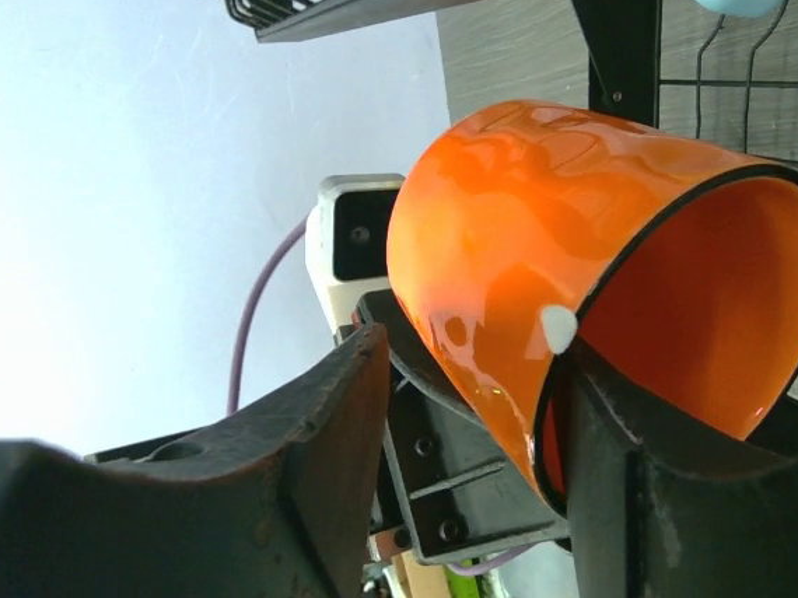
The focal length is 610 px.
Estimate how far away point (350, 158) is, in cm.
77.8
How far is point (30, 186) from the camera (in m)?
0.64
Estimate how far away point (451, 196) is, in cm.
15.0
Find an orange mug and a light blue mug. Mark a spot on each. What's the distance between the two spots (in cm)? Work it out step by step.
Orange mug: pixel (592, 216), depth ≈ 11.6 cm
Light blue mug: pixel (741, 2), depth ≈ 24.6 cm
Gap in the image plane ≈ 13.1 cm
Depth gap = 24.6 − 11.6 = 13.0 cm
Total distance = √(gap in the image plane² + depth gap²) = √(13.1² + 13.0²) = 18.5 cm
